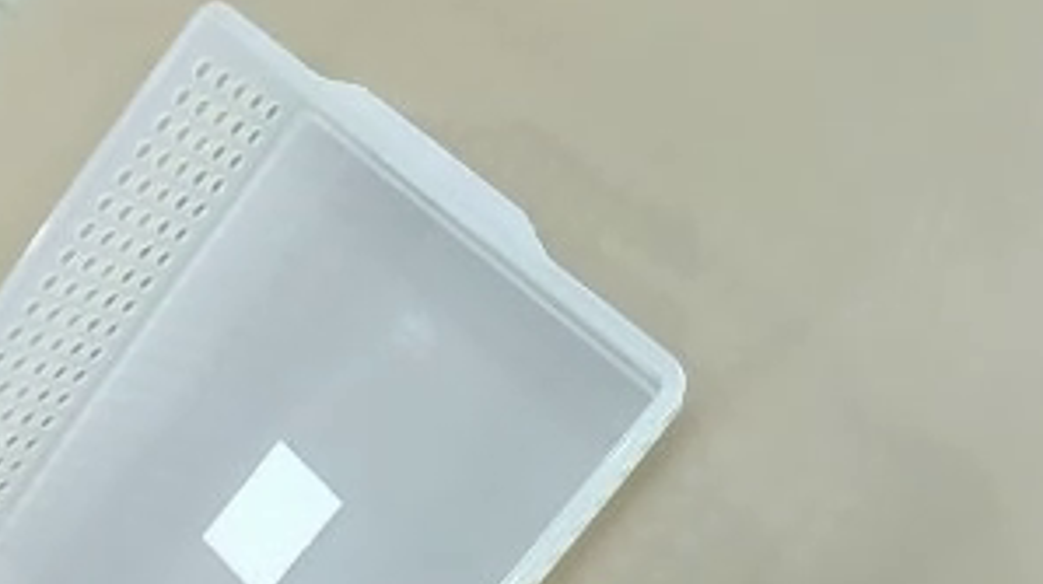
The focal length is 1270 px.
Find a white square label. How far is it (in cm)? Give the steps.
Location: (278, 522)
Edge pixels: (236, 490), (306, 548)
Apparent span = sqrt((306 - 236)^2 + (548 - 490)^2) = 91 px
Actual span: about 3.6 cm
Depth = focal length * actual span / apparent span = 1270 * 3.6 / 91 = 50.2 cm
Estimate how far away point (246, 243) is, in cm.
49.1
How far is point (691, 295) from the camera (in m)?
0.43
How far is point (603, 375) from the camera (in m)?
0.44
